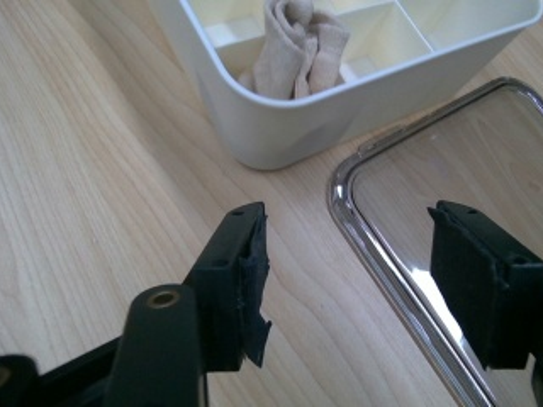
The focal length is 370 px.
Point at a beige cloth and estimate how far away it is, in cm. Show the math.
Pixel: (292, 72)
Edges: (265, 40), (339, 65)
Span in pixels = sqrt((339 - 265)**2 + (65 - 40)**2) = 78 px
Actual span ~ 3.7 cm
Distance from the camera = focal length * actual span / span in pixels = 370 * 3.7 / 78 = 17.6 cm
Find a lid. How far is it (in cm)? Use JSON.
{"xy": [489, 156], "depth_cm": 26.2}
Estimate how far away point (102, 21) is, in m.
0.228
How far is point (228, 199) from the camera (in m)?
0.208
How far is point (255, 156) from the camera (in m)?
0.197
